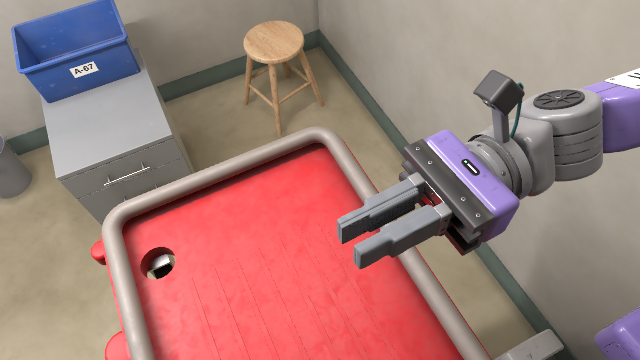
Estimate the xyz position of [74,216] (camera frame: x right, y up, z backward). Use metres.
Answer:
(-1.190, -0.177, -2.176)

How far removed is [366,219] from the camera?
14.55 inches

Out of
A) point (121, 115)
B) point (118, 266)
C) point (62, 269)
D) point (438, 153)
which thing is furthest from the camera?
point (62, 269)

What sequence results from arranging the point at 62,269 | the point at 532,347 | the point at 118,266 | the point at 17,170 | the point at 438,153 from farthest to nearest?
the point at 17,170 > the point at 62,269 > the point at 532,347 > the point at 118,266 > the point at 438,153

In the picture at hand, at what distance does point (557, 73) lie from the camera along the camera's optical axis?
118.1 centimetres

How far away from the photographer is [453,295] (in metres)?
1.88

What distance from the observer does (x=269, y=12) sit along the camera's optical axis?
8.032 feet

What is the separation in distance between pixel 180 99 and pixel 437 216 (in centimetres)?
244.6

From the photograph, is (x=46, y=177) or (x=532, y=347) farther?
(x=46, y=177)

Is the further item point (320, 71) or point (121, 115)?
point (320, 71)

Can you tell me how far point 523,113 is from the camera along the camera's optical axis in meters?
0.41

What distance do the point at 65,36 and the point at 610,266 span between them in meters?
2.15

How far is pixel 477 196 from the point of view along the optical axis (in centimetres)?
36.1

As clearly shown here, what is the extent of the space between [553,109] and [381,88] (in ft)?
6.12

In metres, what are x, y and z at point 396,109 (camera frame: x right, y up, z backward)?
(0.368, 0.339, -2.158)

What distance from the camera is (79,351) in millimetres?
1818

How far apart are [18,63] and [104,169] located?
0.50 meters

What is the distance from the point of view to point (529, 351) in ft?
4.62

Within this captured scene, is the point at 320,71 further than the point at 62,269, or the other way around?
the point at 320,71

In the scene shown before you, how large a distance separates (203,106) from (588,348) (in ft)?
6.95

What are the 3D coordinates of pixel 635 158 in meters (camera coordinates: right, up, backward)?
(0.751, 0.051, -1.068)

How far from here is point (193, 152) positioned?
2363 mm

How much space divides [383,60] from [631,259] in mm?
1283
